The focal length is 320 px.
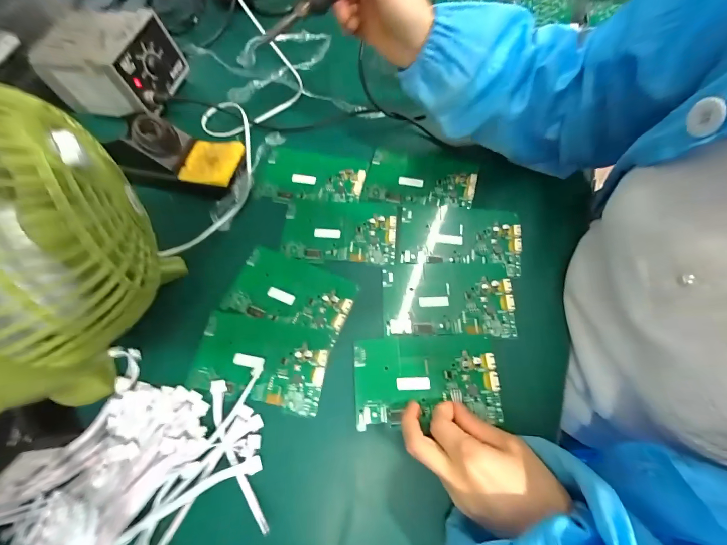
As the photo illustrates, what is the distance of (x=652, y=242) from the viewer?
0.21 meters

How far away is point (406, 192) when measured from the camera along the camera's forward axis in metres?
0.40

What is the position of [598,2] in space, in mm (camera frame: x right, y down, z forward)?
(327, -376, 448)

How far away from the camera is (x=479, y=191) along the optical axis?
39.0 cm

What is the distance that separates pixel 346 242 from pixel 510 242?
0.602 feet

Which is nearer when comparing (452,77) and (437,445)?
(437,445)

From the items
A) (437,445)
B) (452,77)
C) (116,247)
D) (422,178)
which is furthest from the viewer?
(422,178)

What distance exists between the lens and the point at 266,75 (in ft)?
1.65

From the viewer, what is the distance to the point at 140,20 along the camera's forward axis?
0.42m

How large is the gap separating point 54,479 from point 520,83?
22.03 inches

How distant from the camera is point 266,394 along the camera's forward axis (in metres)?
0.31

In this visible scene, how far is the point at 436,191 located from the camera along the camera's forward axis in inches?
15.57

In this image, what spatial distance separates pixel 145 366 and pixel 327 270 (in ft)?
0.67

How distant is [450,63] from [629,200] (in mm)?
194

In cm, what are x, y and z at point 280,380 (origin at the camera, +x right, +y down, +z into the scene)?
(-8.0, 10.5, 31.2)

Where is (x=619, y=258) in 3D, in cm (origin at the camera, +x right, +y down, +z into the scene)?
(19.2, -1.1, 24.1)

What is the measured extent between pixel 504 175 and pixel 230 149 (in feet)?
1.12

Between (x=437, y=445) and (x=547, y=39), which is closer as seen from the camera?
(x=437, y=445)

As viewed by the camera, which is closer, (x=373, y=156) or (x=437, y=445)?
(x=437, y=445)

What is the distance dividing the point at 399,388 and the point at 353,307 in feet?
0.30

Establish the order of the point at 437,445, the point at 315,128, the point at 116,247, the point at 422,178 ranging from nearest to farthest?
the point at 116,247 → the point at 437,445 → the point at 422,178 → the point at 315,128

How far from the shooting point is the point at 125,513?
26.5 cm

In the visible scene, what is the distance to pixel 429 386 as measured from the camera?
30.3 cm
